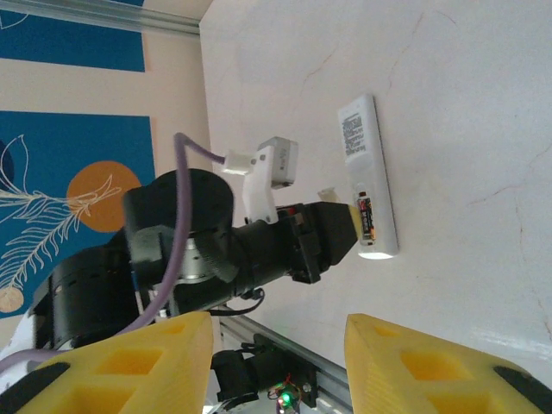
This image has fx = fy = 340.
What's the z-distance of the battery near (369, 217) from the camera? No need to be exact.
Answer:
15 in
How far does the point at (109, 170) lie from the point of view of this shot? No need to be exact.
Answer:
30 in
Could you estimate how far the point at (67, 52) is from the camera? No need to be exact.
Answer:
29 in
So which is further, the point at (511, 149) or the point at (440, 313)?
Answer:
the point at (440, 313)
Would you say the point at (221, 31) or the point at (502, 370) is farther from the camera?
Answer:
the point at (221, 31)
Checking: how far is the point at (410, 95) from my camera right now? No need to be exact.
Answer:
13 in
